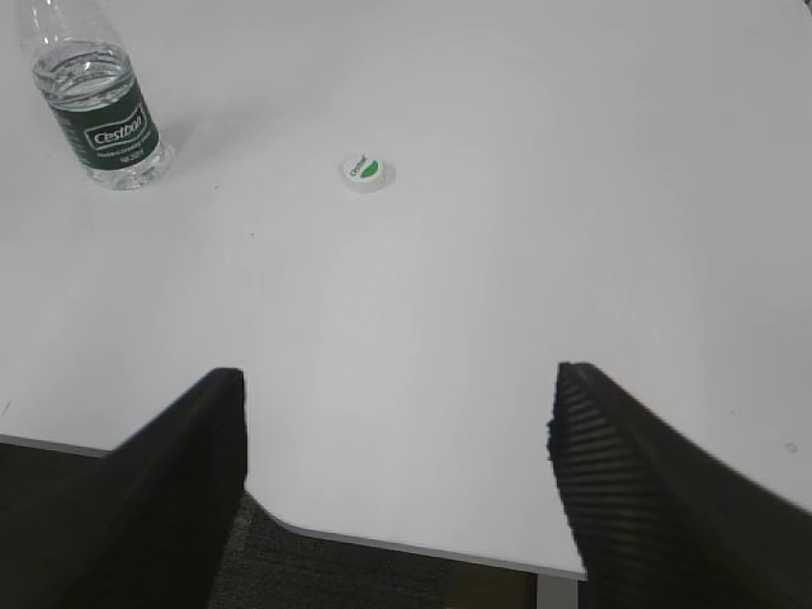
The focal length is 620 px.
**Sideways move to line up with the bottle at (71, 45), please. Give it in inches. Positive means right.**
-7.2

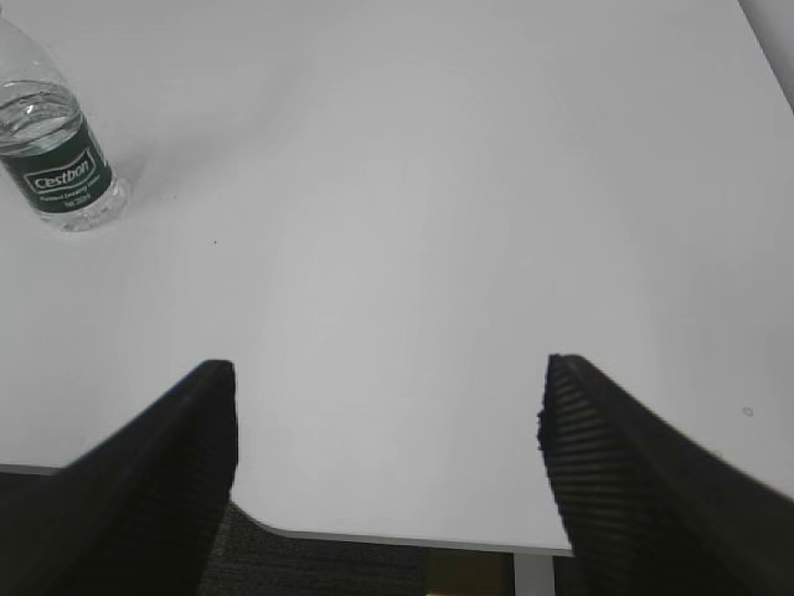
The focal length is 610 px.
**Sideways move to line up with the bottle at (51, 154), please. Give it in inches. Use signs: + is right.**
-8.1

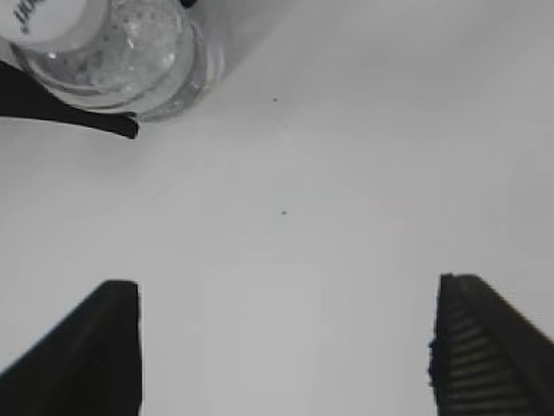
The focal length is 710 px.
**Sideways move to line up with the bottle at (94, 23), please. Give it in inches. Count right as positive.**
-2.0

